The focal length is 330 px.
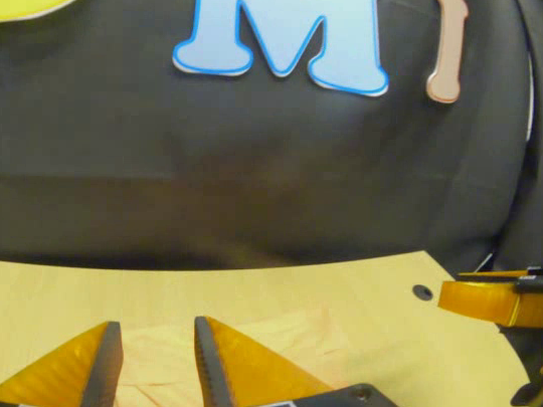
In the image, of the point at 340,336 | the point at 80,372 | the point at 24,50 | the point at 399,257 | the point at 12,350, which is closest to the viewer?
the point at 80,372

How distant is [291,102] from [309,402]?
0.500 meters

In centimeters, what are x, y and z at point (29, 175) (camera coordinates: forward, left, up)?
(39.5, 37.2, 4.8)

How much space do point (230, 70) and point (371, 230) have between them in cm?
48.2

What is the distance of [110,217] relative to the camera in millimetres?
473

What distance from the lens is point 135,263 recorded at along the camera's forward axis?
52.9 centimetres

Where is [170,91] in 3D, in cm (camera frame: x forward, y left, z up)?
(43.3, 14.1, 18.9)

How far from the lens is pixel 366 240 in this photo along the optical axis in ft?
2.347

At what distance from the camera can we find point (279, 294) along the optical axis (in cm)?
56.8

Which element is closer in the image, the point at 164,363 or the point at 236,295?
the point at 164,363

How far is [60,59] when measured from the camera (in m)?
0.355

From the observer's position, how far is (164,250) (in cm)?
53.5

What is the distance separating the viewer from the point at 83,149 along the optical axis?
0.414 metres

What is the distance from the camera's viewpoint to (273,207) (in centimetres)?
57.6

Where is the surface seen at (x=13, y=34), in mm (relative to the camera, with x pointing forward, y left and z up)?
(307, 366, 303)

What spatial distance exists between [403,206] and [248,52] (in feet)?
1.673

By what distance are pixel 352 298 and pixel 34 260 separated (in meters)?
0.602

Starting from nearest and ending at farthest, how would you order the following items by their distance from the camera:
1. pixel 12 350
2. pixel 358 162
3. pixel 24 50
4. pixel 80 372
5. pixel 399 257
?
pixel 80 372
pixel 12 350
pixel 24 50
pixel 358 162
pixel 399 257

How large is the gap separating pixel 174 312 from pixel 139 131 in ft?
1.072

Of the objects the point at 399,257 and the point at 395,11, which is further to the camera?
the point at 399,257

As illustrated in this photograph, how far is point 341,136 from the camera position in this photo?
0.573 metres

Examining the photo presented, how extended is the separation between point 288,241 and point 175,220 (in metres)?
0.226

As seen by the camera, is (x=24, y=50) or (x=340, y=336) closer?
(x=24, y=50)
